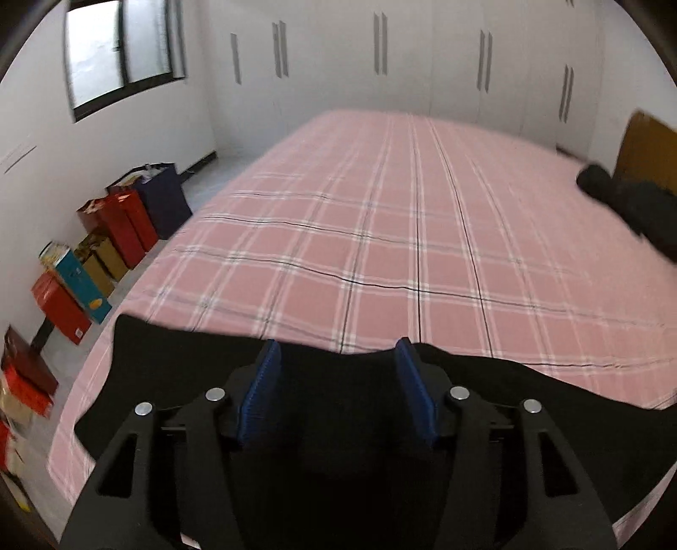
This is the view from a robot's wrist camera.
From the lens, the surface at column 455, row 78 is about 1.40 m away.
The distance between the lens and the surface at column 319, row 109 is 1.84 m.
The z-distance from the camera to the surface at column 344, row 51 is 1.44 m.
